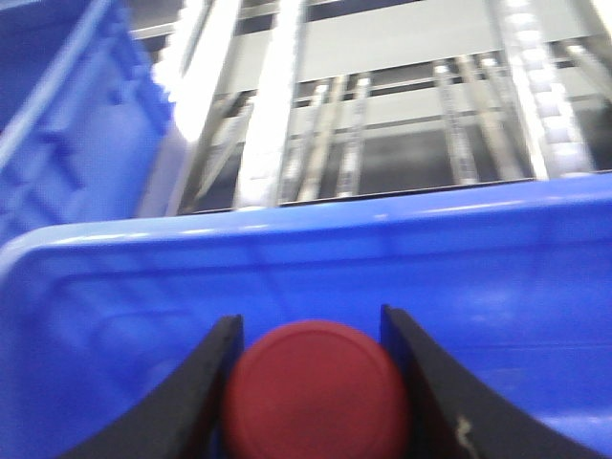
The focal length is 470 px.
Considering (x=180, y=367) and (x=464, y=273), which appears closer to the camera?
(x=180, y=367)

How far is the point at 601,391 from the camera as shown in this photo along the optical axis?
0.974 ft

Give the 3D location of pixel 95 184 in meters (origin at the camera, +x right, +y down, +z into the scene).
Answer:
(-0.188, -0.031, 0.429)

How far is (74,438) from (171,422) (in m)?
0.275

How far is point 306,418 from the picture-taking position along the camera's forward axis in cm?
9.2

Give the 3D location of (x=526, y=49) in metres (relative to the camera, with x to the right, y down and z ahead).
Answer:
(0.254, -0.193, 0.540)

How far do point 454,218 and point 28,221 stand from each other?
306mm

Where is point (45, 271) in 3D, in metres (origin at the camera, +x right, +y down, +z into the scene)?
(-0.148, 0.030, 0.273)

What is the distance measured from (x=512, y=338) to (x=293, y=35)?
534 mm

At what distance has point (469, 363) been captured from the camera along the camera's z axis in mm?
324

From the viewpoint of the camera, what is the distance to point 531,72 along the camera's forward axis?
509 millimetres

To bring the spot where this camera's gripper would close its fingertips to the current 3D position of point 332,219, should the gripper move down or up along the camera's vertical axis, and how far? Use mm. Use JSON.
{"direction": "up", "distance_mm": 32}

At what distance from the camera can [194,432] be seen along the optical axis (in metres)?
0.070

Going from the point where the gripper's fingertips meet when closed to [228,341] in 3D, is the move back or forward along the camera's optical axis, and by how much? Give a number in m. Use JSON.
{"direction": "back", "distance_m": 0.020}

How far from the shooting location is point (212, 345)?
95 mm

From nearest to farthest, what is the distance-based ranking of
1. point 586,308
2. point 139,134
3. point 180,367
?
point 180,367 → point 586,308 → point 139,134

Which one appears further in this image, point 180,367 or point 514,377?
point 514,377

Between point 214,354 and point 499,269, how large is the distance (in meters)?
0.194

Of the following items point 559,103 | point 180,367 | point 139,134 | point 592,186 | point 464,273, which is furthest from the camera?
point 139,134

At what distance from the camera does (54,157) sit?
1.246 feet

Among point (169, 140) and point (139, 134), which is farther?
point (169, 140)

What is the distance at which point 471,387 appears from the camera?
0.079 meters

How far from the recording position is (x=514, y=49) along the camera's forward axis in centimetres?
54.7

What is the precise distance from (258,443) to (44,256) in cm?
22.5

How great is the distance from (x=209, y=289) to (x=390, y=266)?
109mm

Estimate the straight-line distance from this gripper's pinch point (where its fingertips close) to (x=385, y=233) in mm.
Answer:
119

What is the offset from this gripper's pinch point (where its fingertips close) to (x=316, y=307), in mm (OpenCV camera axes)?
(6, 23, 175)
